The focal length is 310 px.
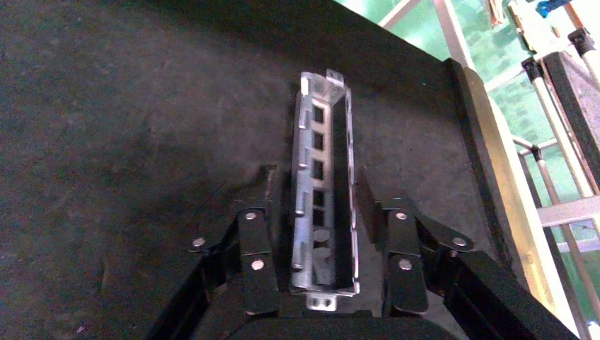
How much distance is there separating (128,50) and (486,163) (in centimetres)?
32.0

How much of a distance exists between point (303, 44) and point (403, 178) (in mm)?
128

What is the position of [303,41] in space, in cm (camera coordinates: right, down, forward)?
(0.2, -9.6, 22.3)

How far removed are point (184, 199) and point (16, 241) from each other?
0.061m

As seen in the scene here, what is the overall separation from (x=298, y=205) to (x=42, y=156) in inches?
4.40

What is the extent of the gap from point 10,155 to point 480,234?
32.9cm

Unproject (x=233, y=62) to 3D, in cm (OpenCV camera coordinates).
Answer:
(-4.1, -6.7, 18.4)

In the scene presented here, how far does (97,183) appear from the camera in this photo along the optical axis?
0.129 metres

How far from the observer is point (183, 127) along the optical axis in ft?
0.513

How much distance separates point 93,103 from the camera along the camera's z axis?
136mm

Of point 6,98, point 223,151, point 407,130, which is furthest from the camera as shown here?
point 407,130

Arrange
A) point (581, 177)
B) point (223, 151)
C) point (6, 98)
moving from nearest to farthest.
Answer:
point (6, 98) → point (223, 151) → point (581, 177)

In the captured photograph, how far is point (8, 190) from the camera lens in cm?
11.2

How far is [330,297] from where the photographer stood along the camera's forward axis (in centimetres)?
15.4

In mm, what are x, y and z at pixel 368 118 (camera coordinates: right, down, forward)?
(54, -43, 242)

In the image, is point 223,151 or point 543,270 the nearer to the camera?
point 223,151

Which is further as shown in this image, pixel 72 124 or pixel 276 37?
pixel 276 37

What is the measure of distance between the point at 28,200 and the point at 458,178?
12.05 inches

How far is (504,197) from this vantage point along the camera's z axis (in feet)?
1.014

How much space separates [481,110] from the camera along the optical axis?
0.342m

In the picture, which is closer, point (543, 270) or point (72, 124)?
point (72, 124)

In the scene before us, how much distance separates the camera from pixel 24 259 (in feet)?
0.361

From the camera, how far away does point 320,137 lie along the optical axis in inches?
7.81
